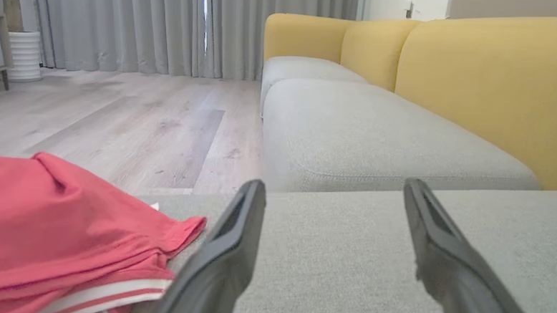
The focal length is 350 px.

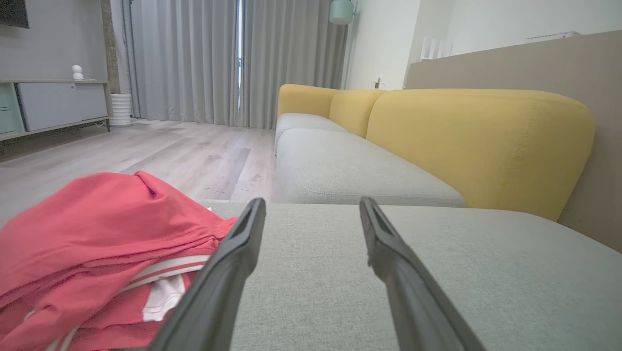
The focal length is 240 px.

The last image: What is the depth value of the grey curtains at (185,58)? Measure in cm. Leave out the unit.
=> 316.9
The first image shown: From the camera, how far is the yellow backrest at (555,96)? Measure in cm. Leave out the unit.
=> 69.5
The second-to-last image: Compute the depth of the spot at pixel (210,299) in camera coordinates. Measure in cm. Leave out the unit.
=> 7.0
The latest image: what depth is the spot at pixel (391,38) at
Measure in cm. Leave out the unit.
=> 203.7
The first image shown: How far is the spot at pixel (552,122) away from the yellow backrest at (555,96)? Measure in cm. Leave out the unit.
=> 6.0
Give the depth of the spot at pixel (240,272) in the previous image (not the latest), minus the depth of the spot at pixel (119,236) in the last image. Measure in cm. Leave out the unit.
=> -12.1
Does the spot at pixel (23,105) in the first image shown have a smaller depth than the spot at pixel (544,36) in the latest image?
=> no
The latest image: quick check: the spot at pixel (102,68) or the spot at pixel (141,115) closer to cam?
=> spot at pixel (102,68)
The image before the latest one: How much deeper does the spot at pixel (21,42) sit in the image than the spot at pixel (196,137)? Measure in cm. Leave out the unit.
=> 93.4
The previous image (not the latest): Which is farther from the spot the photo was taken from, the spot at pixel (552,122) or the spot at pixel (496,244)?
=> spot at pixel (552,122)
